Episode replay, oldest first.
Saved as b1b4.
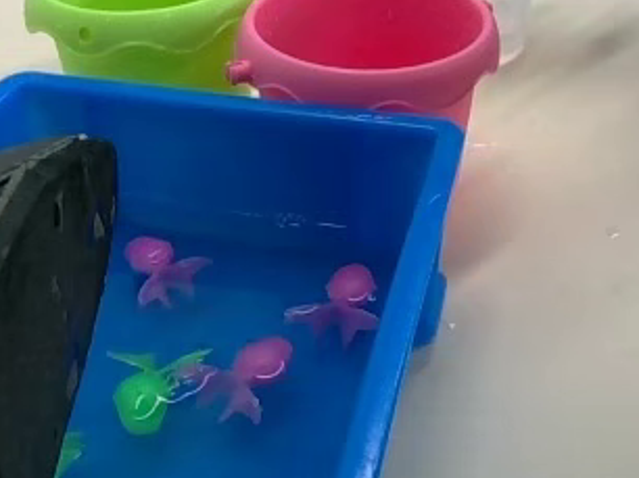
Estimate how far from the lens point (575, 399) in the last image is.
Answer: 30.3 centimetres
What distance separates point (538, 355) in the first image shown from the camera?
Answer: 32.0 centimetres
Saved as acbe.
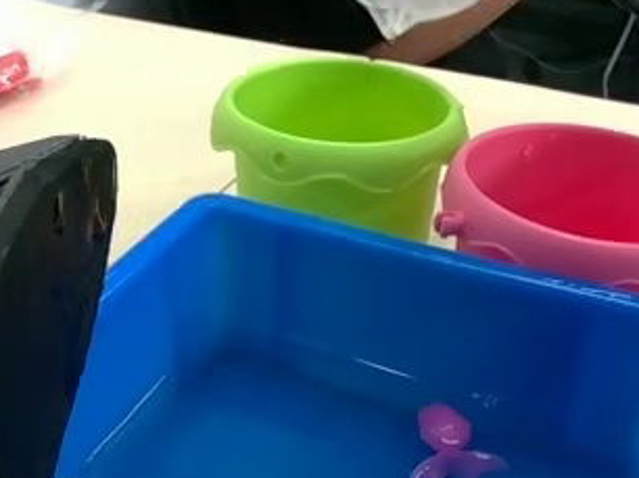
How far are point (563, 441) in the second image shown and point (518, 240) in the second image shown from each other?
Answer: 7.3 centimetres
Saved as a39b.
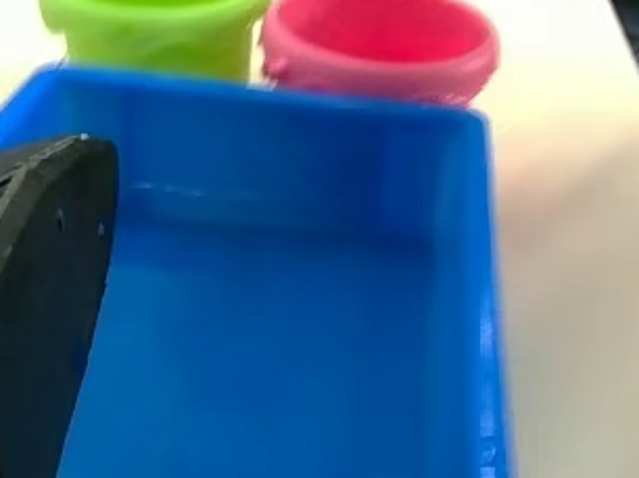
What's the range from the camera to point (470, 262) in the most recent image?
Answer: 25.9 centimetres
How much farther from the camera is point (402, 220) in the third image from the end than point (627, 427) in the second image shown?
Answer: 4.5 centimetres
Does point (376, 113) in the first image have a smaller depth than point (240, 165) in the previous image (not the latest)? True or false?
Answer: True
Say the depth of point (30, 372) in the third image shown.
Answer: 7.0 centimetres
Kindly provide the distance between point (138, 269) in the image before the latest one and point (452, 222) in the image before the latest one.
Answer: 11.4 centimetres
